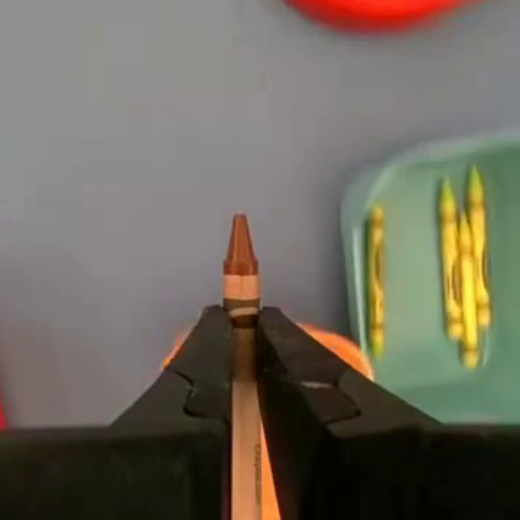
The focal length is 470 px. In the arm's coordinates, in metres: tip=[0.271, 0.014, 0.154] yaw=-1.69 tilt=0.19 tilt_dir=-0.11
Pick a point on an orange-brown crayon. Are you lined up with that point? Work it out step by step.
Orange-brown crayon: pixel (239, 267)
Spot straight below the gripper: (217, 248)
Offset right in the image ≈ -0.001 m
Offset up in the image ≈ 0.018 m (as if seen from straight overhead; perspective puts the point's pixel below the landing spot)
Image right, in the arm's axes = (cos(yaw), sin(yaw)) = (cos(-1.69), sin(-1.69)) = (-0.119, -0.993)
Image up, in the arm's axes = (-sin(yaw), cos(yaw)) = (0.993, -0.119)
Move = offset right × image right + offset up × image up = -0.001 × (-0.119, -0.993) + 0.018 × (0.993, -0.119) = (0.018, -0.001) m
Target = tip + move = (0.271, 0.014) + (0.018, -0.001) = (0.289, 0.013) m
Distance to move = √(0.018² + (-0.001)²) = 0.018 m
Lined up (within 0.02 m)? 0.018 < 0.02, so yes
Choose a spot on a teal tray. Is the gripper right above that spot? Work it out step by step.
Teal tray: pixel (473, 275)
Spot straight below the gripper: (217, 248)
Offset right in the image ≈ 0.146 m
Offset up in the image ≈ -0.015 m
Image right, in the arm's axes = (cos(yaw), sin(yaw)) = (cos(-1.69), sin(-1.69)) = (-0.119, -0.993)
Image up, in the arm's axes = (-sin(yaw), cos(yaw)) = (0.993, -0.119)
Move = offset right × image right + offset up × image up = 0.146 × (-0.119, -0.993) + (-0.015) × (0.993, -0.119) = (-0.032, -0.143) m
Target = tip + move = (0.271, 0.014) + (-0.032, -0.143) = (0.239, -0.129) m
Distance to move = √((-0.032)² + (-0.143)²) = 0.147 m
Lined up (within 0.02 m)? 0.147 ≥ 0.02, so no
